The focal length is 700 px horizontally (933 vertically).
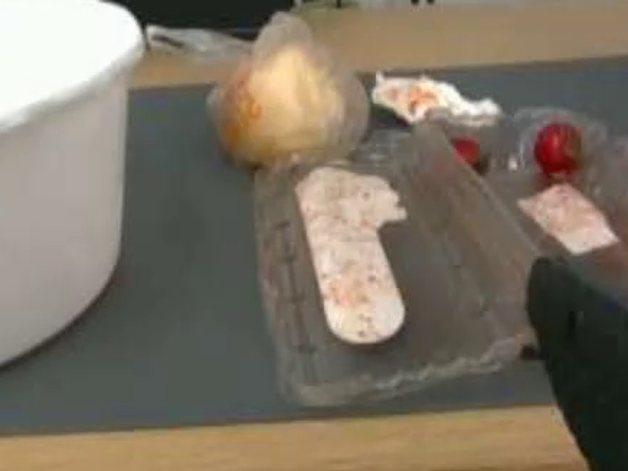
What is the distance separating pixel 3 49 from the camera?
41.4 centimetres

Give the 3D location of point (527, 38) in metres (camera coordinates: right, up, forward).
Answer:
(0.210, 0.148, 0.753)

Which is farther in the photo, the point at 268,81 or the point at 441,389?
the point at 268,81

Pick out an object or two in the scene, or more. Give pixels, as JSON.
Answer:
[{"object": "open clear clamshell tray", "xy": [506, 254]}, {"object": "knotted clear bag", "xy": [283, 104]}, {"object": "crumpled tissue", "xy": [435, 97]}]

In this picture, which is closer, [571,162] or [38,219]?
[38,219]

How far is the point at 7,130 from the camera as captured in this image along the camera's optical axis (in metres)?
0.239

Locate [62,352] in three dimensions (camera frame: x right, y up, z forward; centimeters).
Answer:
(-11.3, -3.9, 30.2)

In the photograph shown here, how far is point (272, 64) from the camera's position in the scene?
46.7 cm

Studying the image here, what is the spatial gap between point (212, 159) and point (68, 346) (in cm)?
19.9

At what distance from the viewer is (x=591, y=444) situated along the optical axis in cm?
11.6

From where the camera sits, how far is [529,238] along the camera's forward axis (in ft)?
1.250

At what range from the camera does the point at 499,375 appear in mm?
306

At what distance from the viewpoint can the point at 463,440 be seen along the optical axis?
277 millimetres

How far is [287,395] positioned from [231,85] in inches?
9.08

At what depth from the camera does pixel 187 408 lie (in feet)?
0.922

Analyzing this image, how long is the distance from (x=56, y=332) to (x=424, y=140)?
0.244 meters

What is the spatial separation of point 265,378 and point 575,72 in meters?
0.452

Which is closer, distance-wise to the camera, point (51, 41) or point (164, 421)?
point (164, 421)
